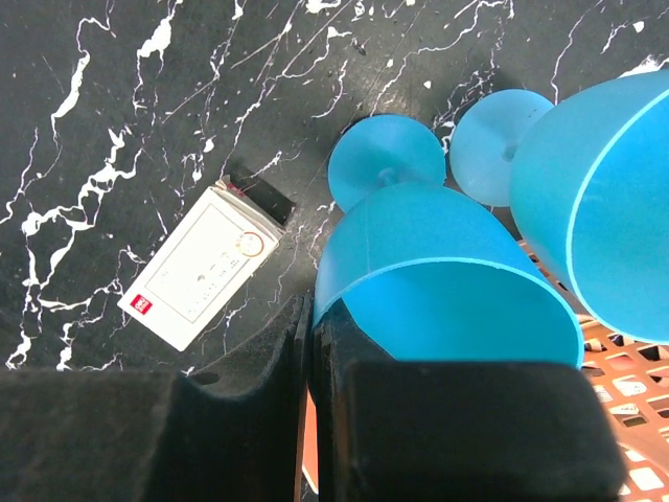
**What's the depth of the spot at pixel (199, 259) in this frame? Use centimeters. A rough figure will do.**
It's 26 cm away.

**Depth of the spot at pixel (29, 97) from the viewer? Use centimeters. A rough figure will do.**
Its depth is about 27 cm.

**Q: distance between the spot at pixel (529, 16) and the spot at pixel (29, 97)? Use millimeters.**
318 mm

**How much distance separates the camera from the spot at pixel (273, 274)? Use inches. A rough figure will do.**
Depth: 12 in.

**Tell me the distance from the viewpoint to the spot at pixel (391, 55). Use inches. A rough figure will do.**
Roughly 10 in.

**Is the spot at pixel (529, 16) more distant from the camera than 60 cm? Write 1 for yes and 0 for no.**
0

